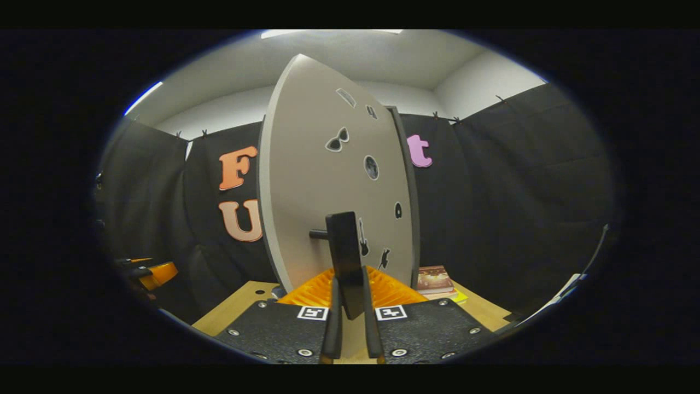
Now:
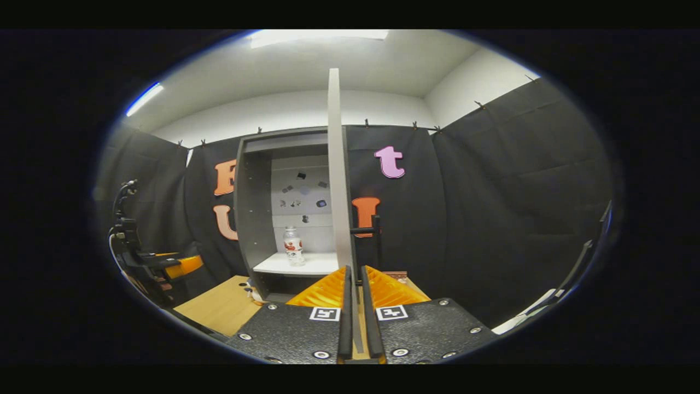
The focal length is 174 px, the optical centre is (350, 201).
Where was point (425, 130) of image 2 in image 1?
[446, 120]
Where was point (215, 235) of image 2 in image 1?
[222, 236]
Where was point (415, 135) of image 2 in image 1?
[438, 125]
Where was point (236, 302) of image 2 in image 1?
hidden
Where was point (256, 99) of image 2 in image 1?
[261, 89]
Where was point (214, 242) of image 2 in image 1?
[221, 244]
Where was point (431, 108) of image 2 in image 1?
[442, 100]
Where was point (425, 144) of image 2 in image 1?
[448, 134]
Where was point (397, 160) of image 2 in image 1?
[424, 148]
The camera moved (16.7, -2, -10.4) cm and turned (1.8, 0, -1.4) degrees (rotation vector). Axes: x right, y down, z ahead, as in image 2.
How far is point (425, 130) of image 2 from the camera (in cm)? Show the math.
Match in image 1: (446, 120)
Lens distortion: too large to triangulate
Depth by eye ≈ 116.3 cm
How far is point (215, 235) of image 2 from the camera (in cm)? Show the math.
Match in image 1: (222, 236)
Lens distortion: too large to triangulate
Depth by eye ≈ 98.0 cm
